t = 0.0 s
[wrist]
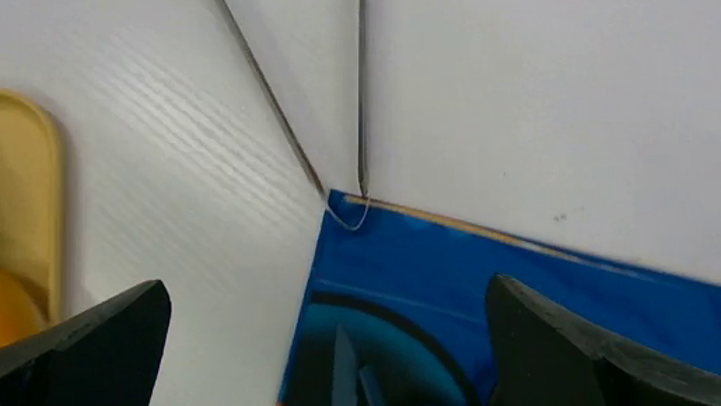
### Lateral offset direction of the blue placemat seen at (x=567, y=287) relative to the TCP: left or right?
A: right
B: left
A

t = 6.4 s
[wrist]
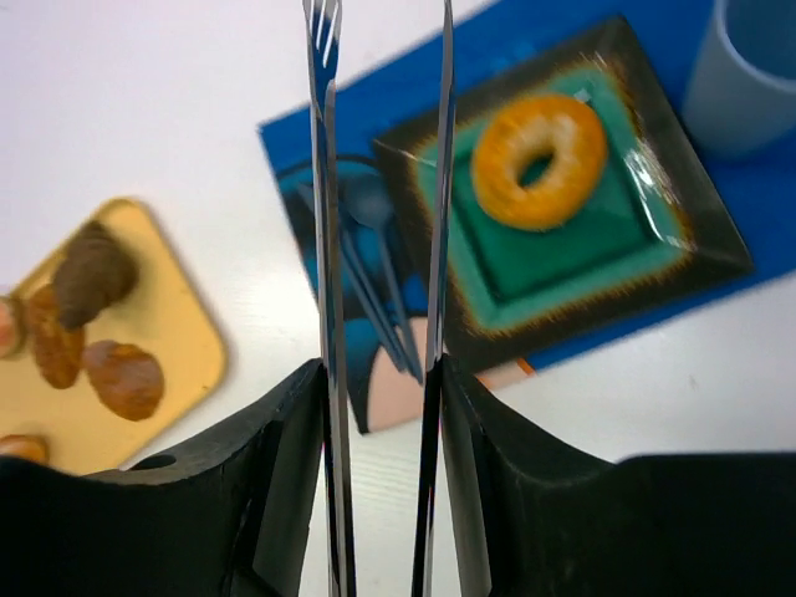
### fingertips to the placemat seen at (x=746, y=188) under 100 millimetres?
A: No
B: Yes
A

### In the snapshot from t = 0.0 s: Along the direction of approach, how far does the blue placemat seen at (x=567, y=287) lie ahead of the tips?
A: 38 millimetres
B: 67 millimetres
B

